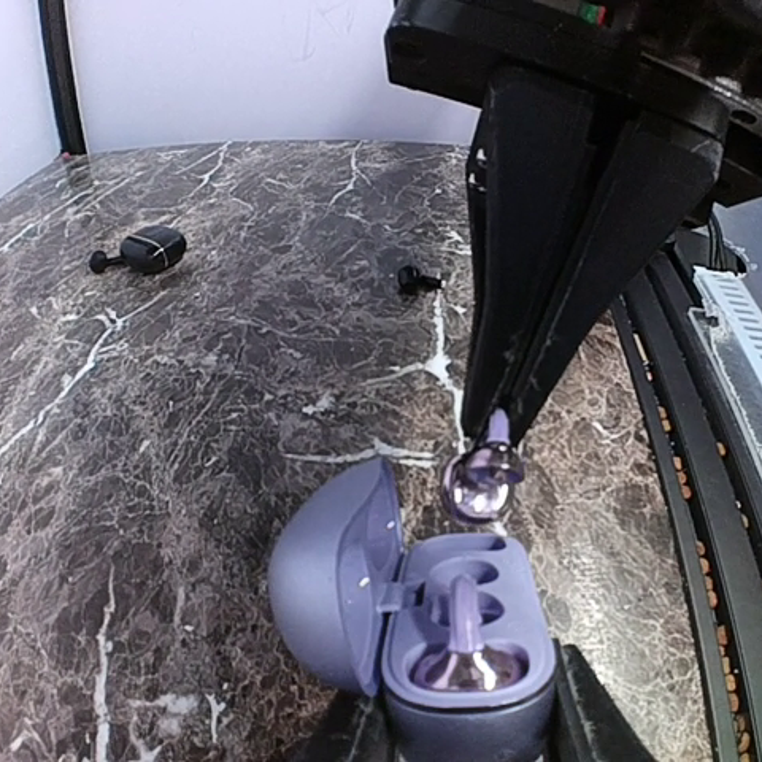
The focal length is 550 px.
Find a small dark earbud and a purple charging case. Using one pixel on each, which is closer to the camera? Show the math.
Small dark earbud: at (413, 284), depth: about 35.7 cm
Purple charging case: at (342, 575), depth: about 7.3 cm
Compare the depths: 7.3 < 35.7
Answer: purple charging case
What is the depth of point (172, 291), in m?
0.345
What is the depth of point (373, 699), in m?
0.074
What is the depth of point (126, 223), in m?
0.427
